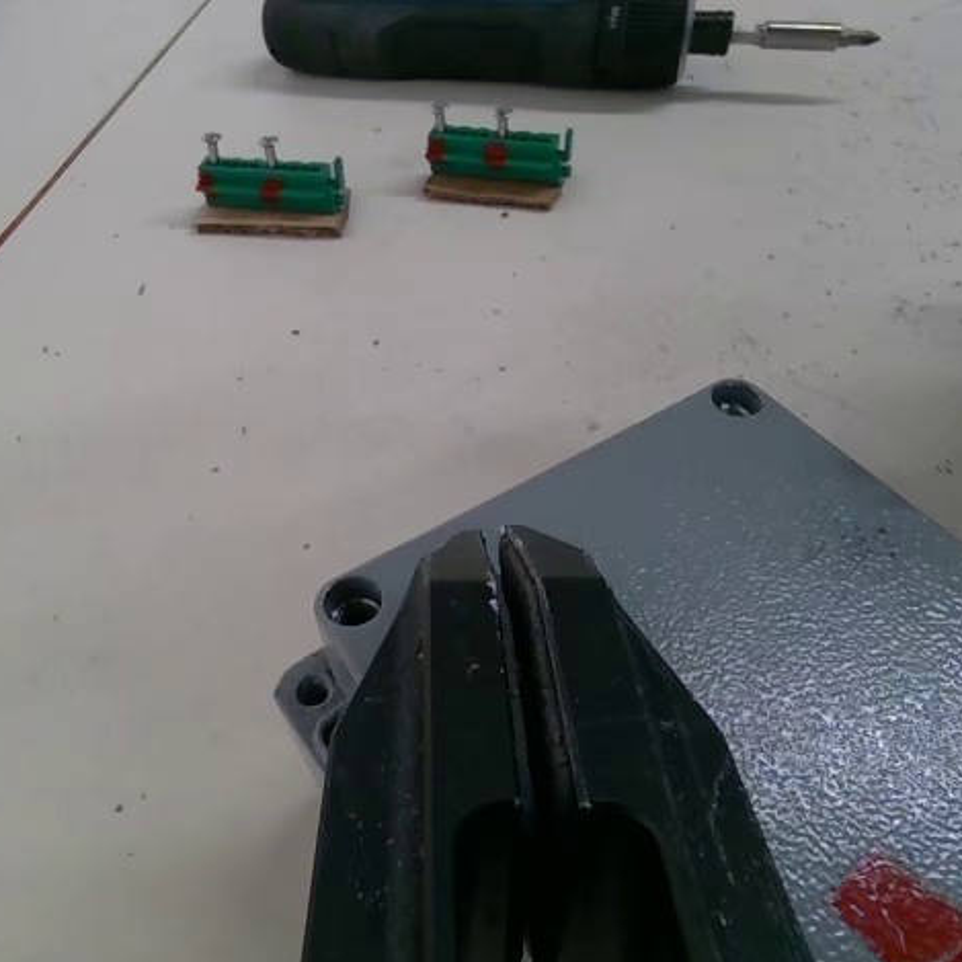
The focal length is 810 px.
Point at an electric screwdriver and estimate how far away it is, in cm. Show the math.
Pixel: (552, 42)
Endpoints: (267, 44), (870, 44)
Span in pixels = 870 - 267 = 603 px
Real span ≈ 22.7 cm
Distance = focal length · real span / span in pixels = 810 · 22.7 / 603 = 30.5 cm
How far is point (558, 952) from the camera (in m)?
0.065
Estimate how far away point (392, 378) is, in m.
0.212
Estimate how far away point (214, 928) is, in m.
0.130
